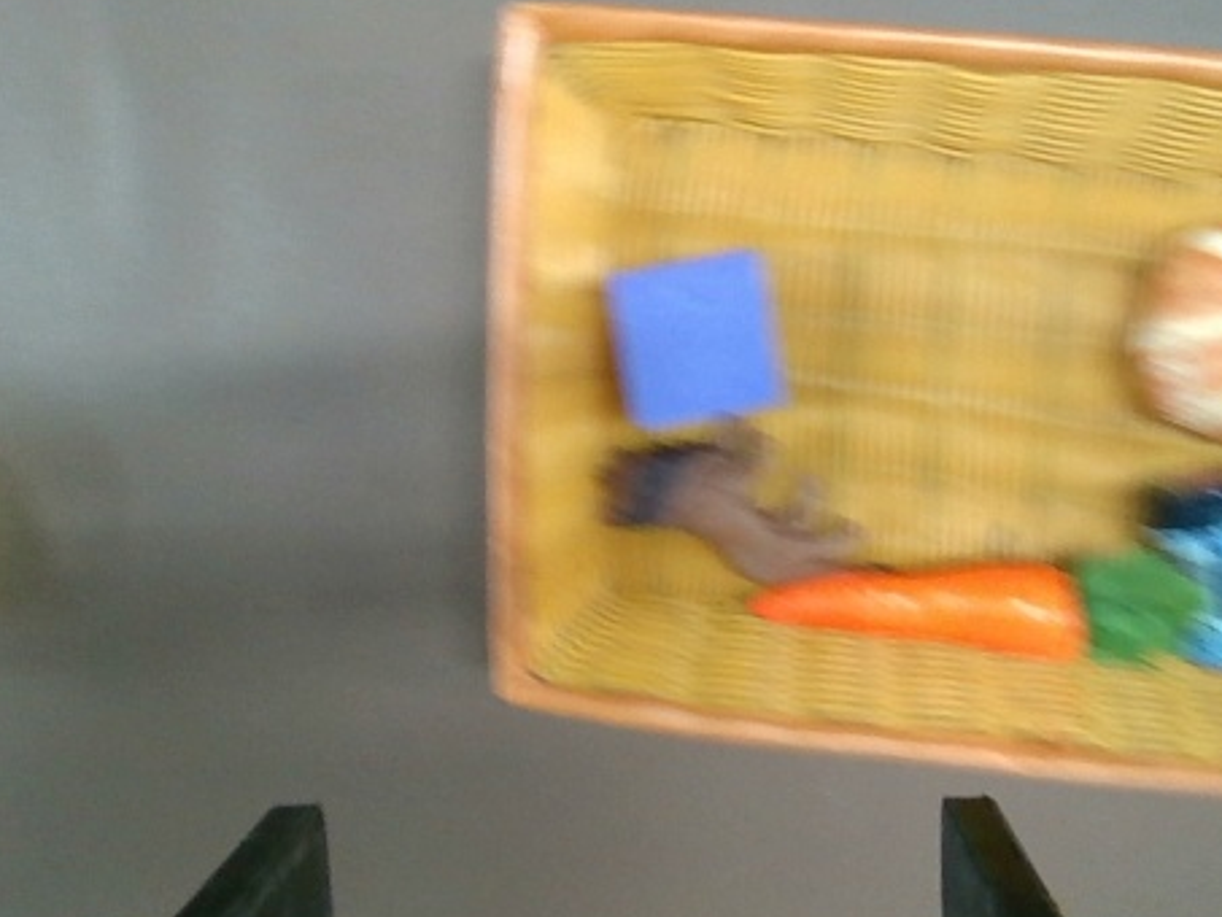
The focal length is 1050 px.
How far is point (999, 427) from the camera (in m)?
0.468
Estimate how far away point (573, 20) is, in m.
0.385
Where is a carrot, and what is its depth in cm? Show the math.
Pixel: (1021, 608)
Endpoints: (753, 612), (1083, 612)
Apparent span = 1083 − 753 = 330 px
Real span ≈ 14.3 cm
Depth = focal length × real span / apparent span = 1050 × 14.3 / 330 = 45.5 cm
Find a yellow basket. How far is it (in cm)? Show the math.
Pixel: (956, 203)
Endpoints: (974, 760), (1037, 40)
Apparent span = √((1037 − 974)² + (760 − 40)²) = 723 px
Real span ≈ 28.4 cm
Depth = focal length × real span / apparent span = 1050 × 28.4 / 723 = 41.2 cm
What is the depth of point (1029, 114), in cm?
41.4
